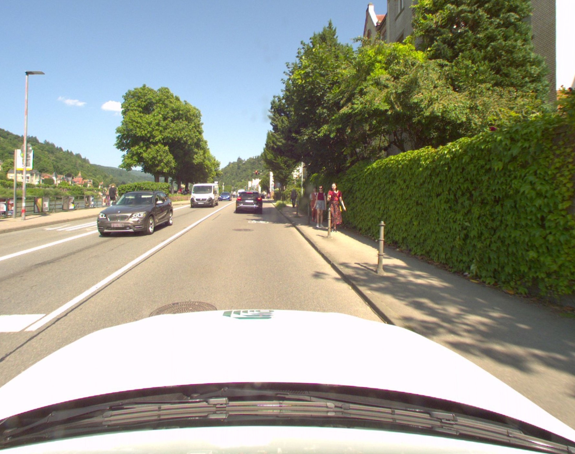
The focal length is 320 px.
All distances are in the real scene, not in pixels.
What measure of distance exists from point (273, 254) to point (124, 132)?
42418 mm

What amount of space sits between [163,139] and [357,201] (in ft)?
138

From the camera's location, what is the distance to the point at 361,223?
11.1 metres

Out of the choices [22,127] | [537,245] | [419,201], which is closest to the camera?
[537,245]

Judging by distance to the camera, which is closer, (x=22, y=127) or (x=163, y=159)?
(x=22, y=127)

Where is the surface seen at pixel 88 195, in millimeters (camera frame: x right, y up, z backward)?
(-15191, 2283, -21997)

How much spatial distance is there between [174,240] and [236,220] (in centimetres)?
645

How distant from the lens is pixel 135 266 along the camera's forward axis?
5.97 metres

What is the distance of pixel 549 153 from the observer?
176 inches

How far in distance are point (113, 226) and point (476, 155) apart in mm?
9851

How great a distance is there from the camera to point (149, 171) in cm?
4498

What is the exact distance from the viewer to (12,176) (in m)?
13.9

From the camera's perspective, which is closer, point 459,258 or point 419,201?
point 459,258

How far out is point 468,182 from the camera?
5.84 metres

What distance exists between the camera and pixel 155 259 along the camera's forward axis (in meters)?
6.52

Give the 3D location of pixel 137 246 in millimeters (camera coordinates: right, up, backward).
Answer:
(-3955, -519, -7914)

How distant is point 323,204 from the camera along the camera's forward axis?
41.9 feet

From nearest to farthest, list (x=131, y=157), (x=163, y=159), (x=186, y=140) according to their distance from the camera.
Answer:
(x=163, y=159) < (x=131, y=157) < (x=186, y=140)

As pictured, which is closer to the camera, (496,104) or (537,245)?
(537,245)

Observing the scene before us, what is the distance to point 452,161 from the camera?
20.0 feet

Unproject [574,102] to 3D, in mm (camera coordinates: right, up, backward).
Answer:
(3244, 1437, -3982)

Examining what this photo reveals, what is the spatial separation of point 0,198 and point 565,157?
65.8 ft

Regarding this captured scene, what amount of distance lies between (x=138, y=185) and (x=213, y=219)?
71.8 ft
